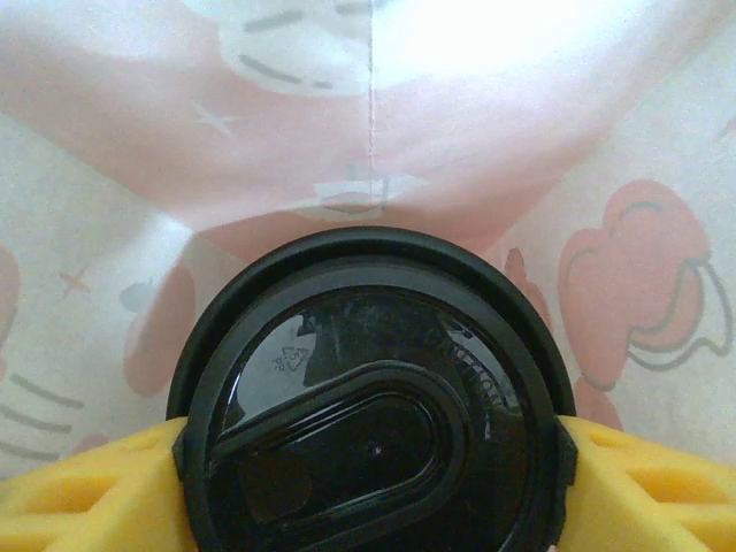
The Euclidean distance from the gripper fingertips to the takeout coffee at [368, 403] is 0.012 meters.
